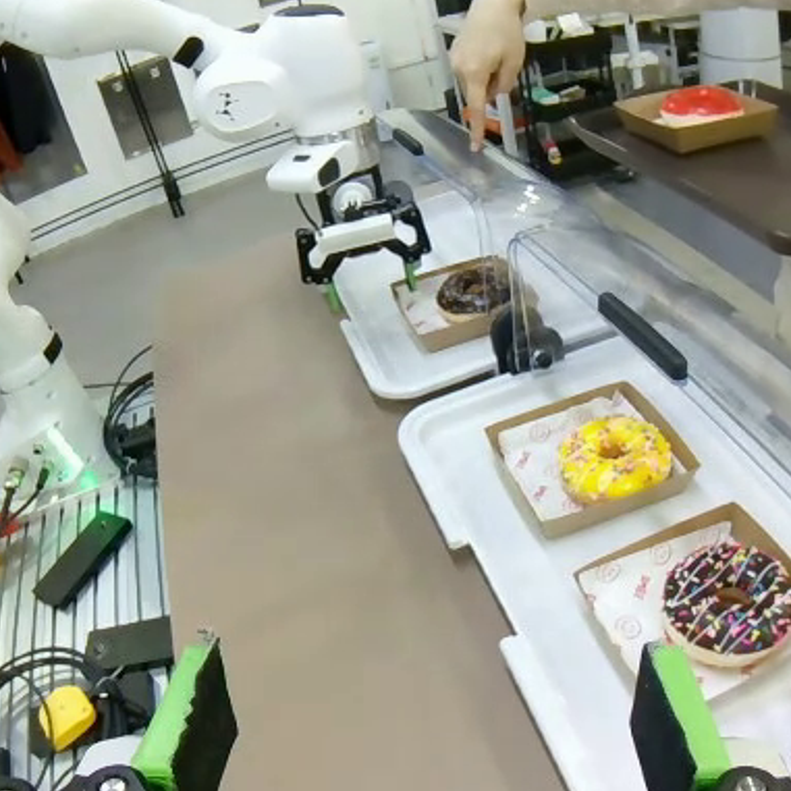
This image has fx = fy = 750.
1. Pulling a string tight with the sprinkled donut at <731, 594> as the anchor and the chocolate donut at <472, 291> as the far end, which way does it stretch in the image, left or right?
left
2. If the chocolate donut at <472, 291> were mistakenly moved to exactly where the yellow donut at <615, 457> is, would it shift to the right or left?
right
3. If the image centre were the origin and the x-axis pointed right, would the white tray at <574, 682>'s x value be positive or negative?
positive
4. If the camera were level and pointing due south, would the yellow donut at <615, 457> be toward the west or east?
west
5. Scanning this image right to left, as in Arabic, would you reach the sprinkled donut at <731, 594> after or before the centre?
before
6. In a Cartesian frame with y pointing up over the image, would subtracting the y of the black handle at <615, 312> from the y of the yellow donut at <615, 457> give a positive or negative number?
negative
